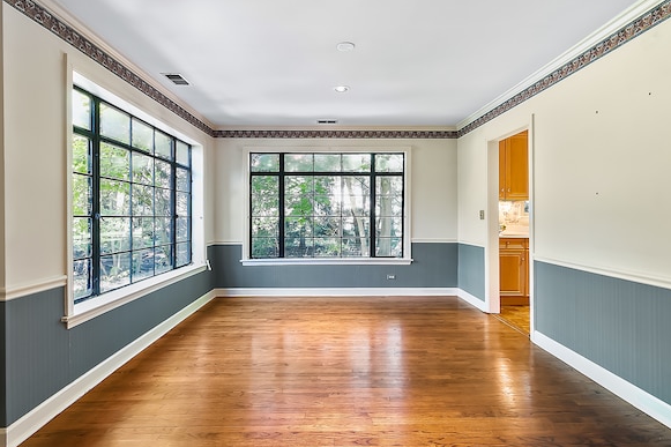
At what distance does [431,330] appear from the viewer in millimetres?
4136

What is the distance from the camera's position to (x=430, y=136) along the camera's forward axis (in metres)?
5.76

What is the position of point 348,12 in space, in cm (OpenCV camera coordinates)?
(8, -142, 243)

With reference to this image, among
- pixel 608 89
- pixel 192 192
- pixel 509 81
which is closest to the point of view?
pixel 608 89

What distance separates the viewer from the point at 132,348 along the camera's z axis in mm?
3391

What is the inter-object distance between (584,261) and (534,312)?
966 millimetres

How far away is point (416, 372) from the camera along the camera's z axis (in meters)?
3.05

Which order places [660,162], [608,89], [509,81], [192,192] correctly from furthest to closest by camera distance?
[192,192]
[509,81]
[608,89]
[660,162]

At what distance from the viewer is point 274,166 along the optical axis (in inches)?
230

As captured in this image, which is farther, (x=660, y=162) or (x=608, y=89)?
(x=608, y=89)

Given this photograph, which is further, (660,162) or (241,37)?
(241,37)

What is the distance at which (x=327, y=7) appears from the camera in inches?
93.7

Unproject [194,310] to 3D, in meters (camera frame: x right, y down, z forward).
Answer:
(-1.89, 1.16, 4.95)

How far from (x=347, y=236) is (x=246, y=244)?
5.23 ft

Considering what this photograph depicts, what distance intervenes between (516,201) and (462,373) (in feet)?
11.9

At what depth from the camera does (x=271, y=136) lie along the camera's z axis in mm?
5746

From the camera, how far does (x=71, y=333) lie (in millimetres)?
2569

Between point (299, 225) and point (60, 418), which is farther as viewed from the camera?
point (299, 225)

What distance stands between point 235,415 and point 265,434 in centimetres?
32

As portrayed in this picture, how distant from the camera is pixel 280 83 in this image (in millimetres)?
3791

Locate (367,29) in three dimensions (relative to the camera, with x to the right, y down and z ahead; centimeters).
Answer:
(24, -142, 266)

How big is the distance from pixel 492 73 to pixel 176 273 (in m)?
4.10

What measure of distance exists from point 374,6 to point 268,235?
4.09 meters
